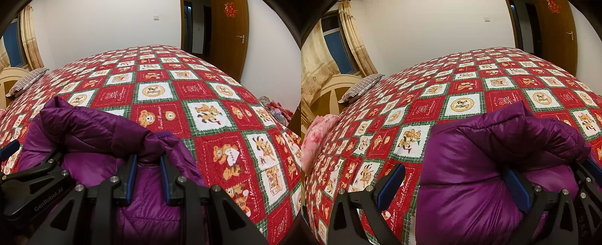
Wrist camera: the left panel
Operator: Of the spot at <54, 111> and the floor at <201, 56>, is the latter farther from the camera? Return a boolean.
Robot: True
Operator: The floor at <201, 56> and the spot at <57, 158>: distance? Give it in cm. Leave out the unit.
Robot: 431.2
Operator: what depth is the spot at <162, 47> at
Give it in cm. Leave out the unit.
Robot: 76.6
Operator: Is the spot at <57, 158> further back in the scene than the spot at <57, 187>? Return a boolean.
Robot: True
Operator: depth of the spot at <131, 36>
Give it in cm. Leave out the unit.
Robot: 147.1
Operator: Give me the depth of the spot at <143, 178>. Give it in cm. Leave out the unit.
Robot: 10.2
